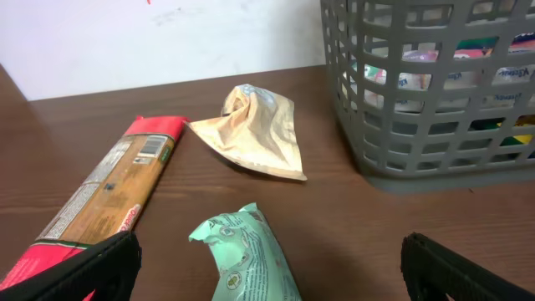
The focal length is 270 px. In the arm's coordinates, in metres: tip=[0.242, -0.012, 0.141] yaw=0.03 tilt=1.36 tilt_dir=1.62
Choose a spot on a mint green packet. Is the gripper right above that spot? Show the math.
Mint green packet: at (255, 275)
Going straight down, the gripper lands: below the picture
Gap right in the picture ≈ -0.022 m
Gap up in the picture ≈ 0.046 m
Picture right, in the arm's axes = (cos(yaw), sin(yaw)) = (cos(0.03), sin(0.03)) = (1.000, 0.030)
Picture up, in the arm's axes = (-sin(yaw), cos(yaw)) = (-0.030, 1.000)
Move = gap right × picture right + gap up × picture up = -0.022 × (1.000, 0.030) + 0.046 × (-0.030, 1.000) = (-0.023, 0.045) m
Target = tip + move = (0.242, -0.012) + (-0.023, 0.045) = (0.219, 0.033) m
Length of the move = √((-0.023)² + 0.045²) = 0.051 m
Lined up (within 0.02 m)? 0.051 ≥ 0.02, so no
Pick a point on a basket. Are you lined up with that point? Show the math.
Basket: at (437, 135)
Going straight down, the gripper lands: below the picture
Gap right in the picture ≈ 0.141 m
Gap up in the picture ≈ 0.140 m
Picture right, in the arm's axes = (cos(yaw), sin(yaw)) = (cos(0.03), sin(0.03)) = (1.000, 0.030)
Picture up, in the arm's axes = (-sin(yaw), cos(yaw)) = (-0.030, 1.000)
Move = gap right × picture right + gap up × picture up = 0.141 × (1.000, 0.030) + 0.140 × (-0.030, 1.000) = (0.137, 0.144) m
Target = tip + move = (0.242, -0.012) + (0.137, 0.144) = (0.379, 0.132) m
Length of the move = √(0.137² + 0.144²) = 0.199 m
Lined up (within 0.02 m)? 0.199 ≥ 0.02, so no
